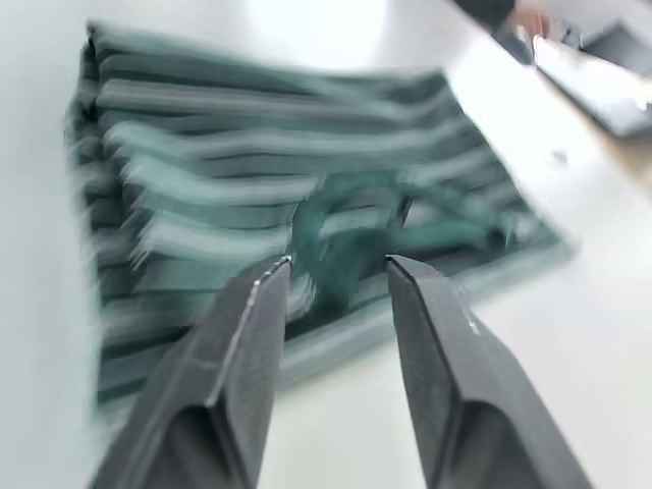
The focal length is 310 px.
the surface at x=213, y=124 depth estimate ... 21.5 centimetres.
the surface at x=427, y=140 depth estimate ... 30.4 centimetres.
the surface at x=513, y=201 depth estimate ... 28.8 centimetres.
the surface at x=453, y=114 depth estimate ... 34.7 centimetres.
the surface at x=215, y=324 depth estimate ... 6.2 centimetres.
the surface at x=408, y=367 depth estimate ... 7.4 centimetres.
